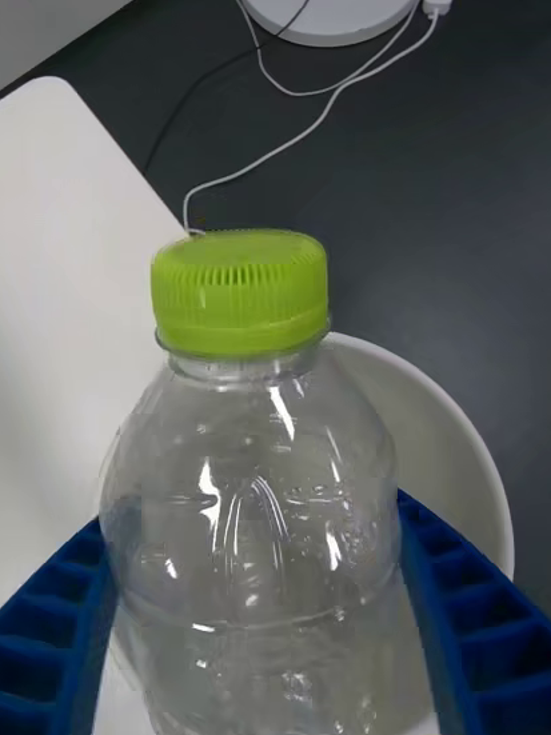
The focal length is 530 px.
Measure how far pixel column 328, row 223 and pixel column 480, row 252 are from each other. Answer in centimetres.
39 cm

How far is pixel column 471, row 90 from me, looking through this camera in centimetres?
144 cm

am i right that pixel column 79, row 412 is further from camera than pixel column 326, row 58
No

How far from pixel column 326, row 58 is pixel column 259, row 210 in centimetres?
54 cm

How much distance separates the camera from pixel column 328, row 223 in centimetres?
137 cm

